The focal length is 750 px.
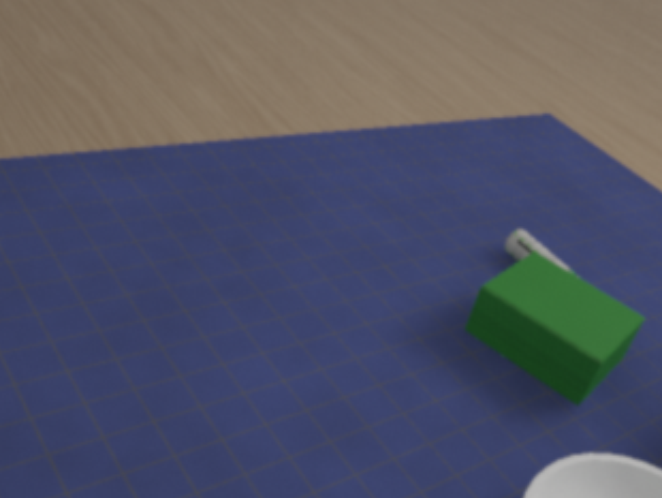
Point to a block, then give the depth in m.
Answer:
(554, 325), 0.308 m

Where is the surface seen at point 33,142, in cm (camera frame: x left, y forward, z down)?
(61.2, 172.1, -21.7)

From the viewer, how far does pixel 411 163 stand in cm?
46.7

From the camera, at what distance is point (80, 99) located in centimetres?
191.9

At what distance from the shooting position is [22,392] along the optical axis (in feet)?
0.884

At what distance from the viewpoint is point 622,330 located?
1.032 ft

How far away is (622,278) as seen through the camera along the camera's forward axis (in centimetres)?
40.3

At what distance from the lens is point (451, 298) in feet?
1.175

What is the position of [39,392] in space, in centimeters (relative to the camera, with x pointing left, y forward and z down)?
(9.8, 27.1, 4.9)

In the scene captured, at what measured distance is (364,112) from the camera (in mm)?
2196

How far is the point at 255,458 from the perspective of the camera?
0.854 feet
